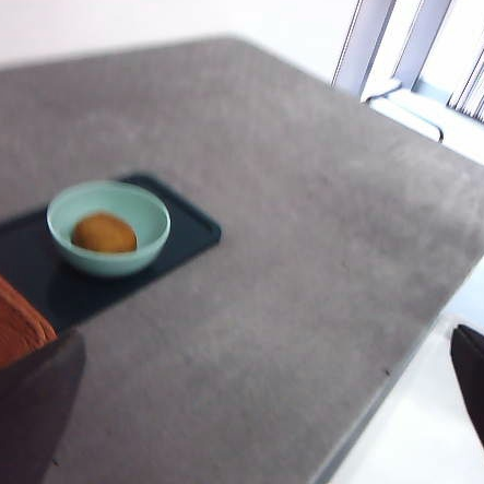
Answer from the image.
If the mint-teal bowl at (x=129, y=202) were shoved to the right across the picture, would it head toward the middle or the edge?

the middle

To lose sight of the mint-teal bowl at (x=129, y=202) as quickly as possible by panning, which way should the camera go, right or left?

right

